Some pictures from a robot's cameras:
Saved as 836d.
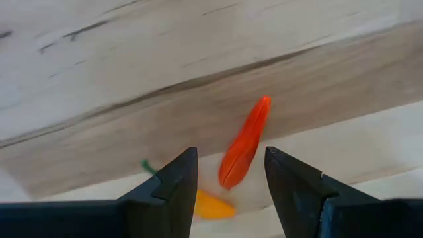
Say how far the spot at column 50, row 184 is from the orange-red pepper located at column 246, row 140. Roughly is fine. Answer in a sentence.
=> I'd say 11 cm.
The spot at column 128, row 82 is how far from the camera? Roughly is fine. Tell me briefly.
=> About 10 cm.
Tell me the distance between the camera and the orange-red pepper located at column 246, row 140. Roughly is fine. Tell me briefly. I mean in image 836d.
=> About 11 cm from the camera.
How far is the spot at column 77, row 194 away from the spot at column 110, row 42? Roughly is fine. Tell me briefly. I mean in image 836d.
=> ~9 cm
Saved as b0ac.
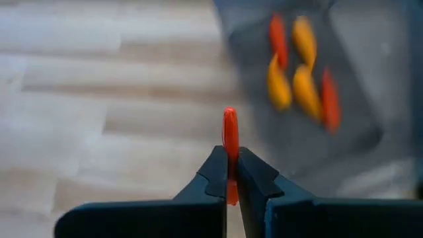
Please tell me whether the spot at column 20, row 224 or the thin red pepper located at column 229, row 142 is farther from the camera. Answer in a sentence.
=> My answer is the spot at column 20, row 224.
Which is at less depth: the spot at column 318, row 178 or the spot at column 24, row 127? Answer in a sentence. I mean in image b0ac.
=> The spot at column 318, row 178 is the nearer one.
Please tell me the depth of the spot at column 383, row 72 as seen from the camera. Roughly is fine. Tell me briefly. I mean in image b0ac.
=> Close to 23 cm.
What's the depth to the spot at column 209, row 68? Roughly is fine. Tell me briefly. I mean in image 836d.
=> Close to 10 cm.
